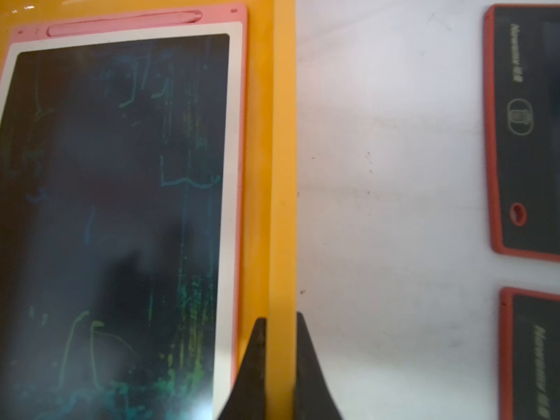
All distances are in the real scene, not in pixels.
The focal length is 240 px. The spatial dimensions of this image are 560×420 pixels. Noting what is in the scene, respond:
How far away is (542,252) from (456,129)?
71mm

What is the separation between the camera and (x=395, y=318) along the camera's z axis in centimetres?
12.6

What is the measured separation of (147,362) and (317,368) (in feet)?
0.317

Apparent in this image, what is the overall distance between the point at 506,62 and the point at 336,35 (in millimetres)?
101

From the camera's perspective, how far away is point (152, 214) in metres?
0.124

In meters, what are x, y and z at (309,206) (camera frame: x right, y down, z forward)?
(0.017, -0.002, 0.137)

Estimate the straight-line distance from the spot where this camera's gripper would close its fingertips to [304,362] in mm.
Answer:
27

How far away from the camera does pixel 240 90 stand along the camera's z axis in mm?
133

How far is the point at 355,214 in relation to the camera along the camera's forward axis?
0.135 metres

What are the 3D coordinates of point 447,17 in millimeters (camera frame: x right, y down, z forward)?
(107, -114, 150)

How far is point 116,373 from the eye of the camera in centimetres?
11.8

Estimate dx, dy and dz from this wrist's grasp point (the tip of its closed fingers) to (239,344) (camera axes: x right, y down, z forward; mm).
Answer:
(-17, 15, 21)

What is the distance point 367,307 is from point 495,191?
3.53 inches

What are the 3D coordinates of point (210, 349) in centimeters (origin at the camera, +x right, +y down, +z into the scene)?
(-3.5, 6.5, 11.8)

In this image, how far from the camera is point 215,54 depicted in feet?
0.451

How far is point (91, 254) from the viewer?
122mm

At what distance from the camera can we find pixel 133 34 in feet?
0.465

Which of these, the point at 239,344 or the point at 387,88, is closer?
the point at 239,344

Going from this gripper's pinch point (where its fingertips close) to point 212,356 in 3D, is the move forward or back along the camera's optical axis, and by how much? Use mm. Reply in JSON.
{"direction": "forward", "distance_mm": 21}

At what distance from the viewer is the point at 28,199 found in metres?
0.126

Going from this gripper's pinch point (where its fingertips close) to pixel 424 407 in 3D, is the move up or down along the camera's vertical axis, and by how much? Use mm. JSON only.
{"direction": "down", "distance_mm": 41}

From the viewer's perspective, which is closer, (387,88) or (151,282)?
(151,282)

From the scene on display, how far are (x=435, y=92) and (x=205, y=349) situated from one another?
0.611 feet

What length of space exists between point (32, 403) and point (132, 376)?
0.048 meters
